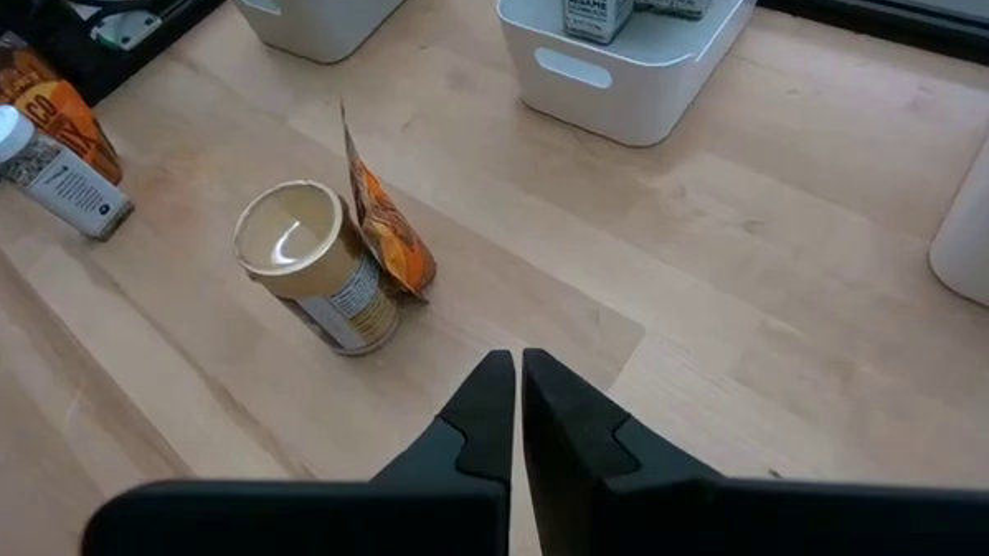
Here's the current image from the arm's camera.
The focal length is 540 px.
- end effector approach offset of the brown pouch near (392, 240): 19.8 centimeters
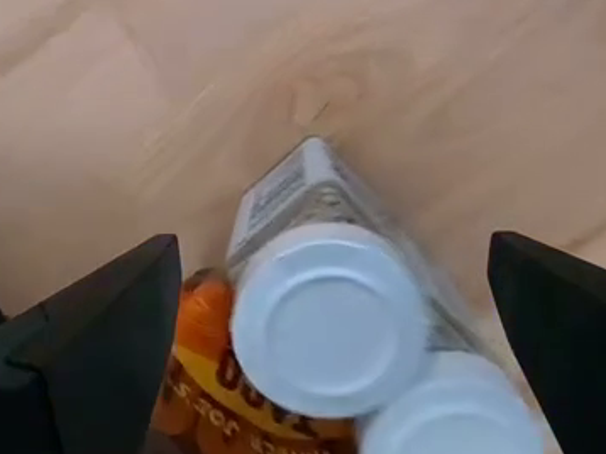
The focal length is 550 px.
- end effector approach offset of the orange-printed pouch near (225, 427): 0.9 centimeters
